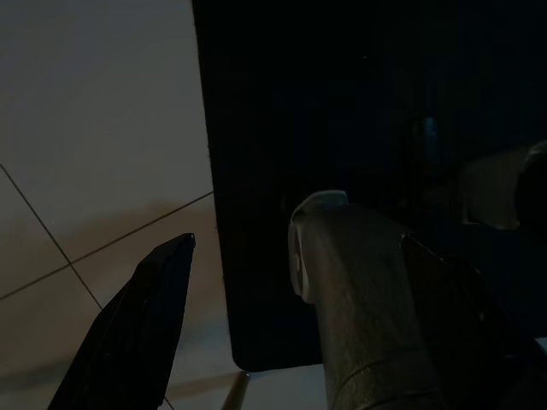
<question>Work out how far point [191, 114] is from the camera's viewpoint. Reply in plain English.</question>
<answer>The range from the camera to point [191, 114] is 55.5 cm.</answer>
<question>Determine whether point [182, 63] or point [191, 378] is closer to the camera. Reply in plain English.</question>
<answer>For point [182, 63] versus point [191, 378], closer to the camera is point [182, 63].</answer>
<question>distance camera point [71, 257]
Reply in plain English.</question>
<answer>Measured from the camera, point [71, 257] is 59.8 cm away.</answer>
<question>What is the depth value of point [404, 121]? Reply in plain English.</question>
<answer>The camera is separated from point [404, 121] by 55.3 cm.</answer>
